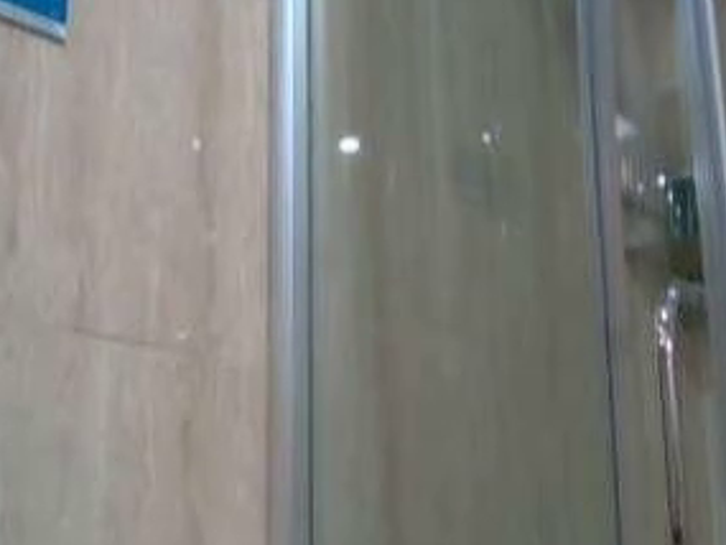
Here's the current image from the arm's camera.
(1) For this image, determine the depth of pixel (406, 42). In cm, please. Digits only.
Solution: 86
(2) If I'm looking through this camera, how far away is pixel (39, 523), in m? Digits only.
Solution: 0.66
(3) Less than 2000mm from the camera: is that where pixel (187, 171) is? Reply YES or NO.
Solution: YES
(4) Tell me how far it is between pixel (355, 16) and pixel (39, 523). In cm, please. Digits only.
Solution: 51
